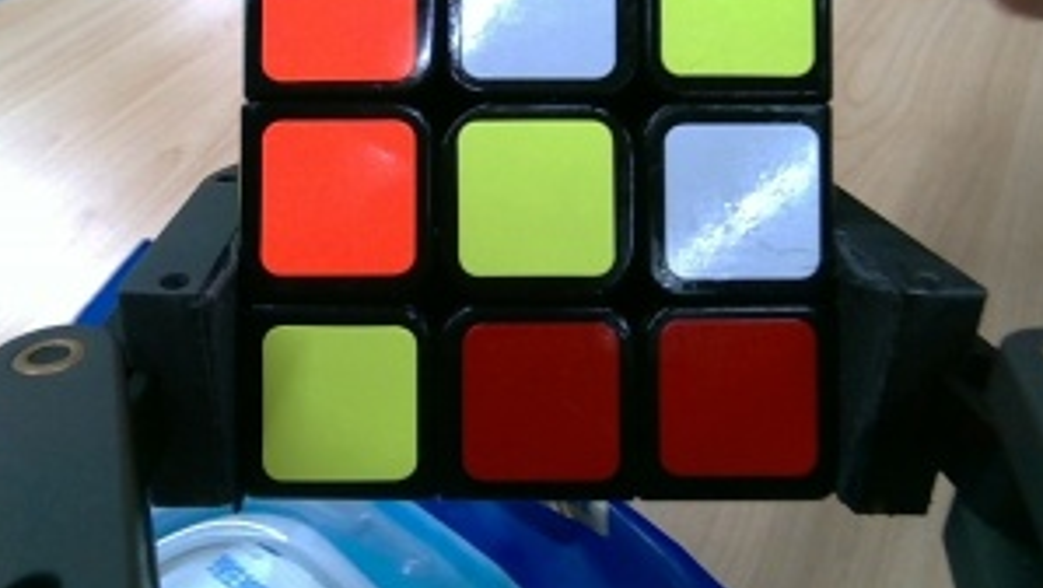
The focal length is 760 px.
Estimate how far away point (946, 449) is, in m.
0.07
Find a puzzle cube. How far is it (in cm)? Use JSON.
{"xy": [537, 201], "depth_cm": 7.6}
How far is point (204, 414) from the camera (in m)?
0.07
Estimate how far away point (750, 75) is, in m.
0.08
